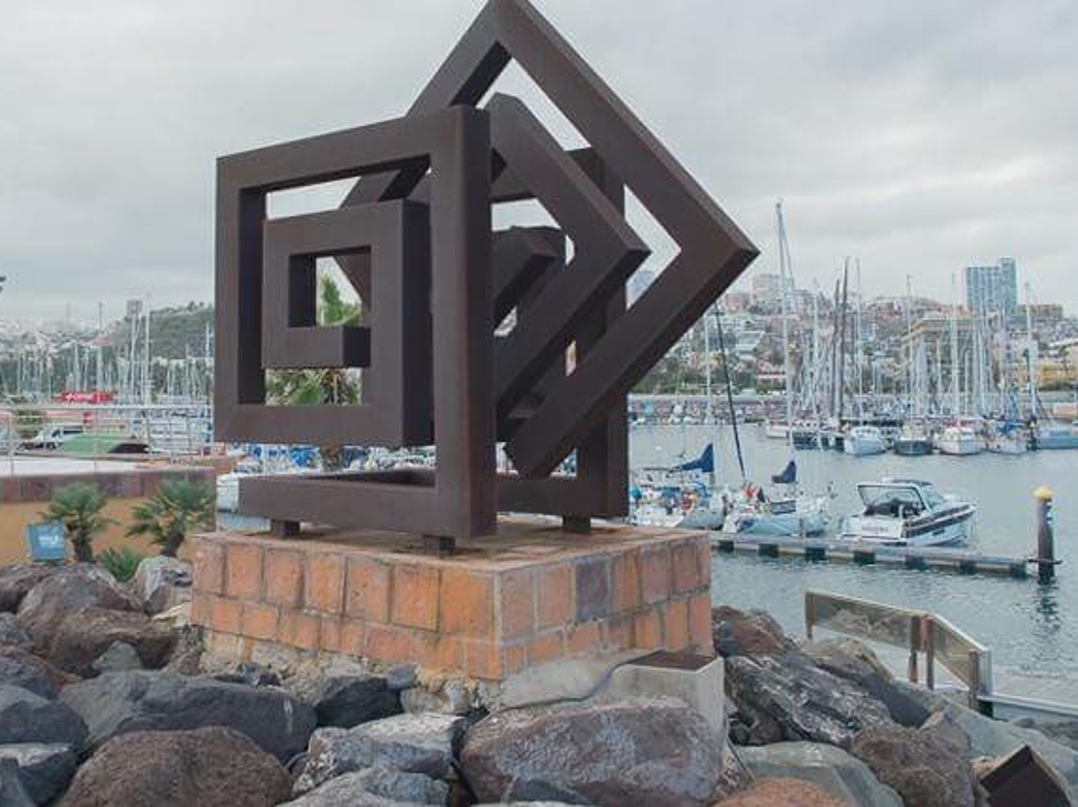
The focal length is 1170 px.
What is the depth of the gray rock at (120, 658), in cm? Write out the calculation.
Endpoints: (90, 666), (142, 659)
Actual span ≈ 26.8 cm
Apparent span = √((142 - 90)² + (666 - 659)²) = 52 px
Depth = focal length × actual span / apparent span = 1170 × 26.8 / 52 = 603.0 cm
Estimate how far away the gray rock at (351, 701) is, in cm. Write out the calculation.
Endpoints: (313, 705), (400, 705)
Actual span ≈ 37.1 cm
Apparent span = 400 - 313 = 87 px
Depth = focal length × actual span / apparent span = 1170 × 37.1 / 87 = 498.9 cm
